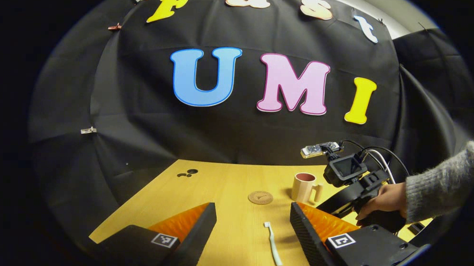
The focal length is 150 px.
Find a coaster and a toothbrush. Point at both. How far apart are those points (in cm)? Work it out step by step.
Coaster: at (260, 198), depth ≈ 50.5 cm
Toothbrush: at (273, 249), depth ≈ 26.9 cm
Difference in the image plane ≈ 6.2 cm
Depth difference = 50.5 - 26.9 = 23.6 cm
Straight-line distance = √(difference in the image plane² + depth difference²) = √(6.2² + 23.6²) = 24.4 cm
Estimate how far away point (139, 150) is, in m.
0.655
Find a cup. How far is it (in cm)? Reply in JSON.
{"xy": [304, 187], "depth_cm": 47.1}
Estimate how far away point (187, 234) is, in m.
0.078
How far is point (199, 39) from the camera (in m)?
0.536
